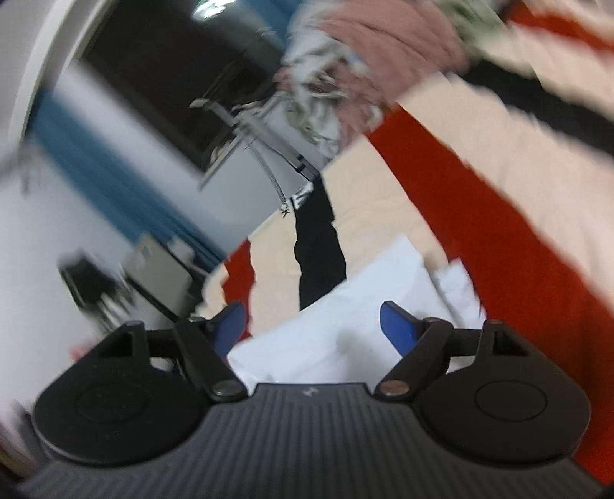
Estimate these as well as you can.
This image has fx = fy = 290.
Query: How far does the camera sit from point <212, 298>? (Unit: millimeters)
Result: 615
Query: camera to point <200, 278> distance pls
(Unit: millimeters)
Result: 1622
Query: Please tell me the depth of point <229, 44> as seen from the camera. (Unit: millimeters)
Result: 1412
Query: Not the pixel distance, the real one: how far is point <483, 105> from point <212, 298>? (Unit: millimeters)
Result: 648
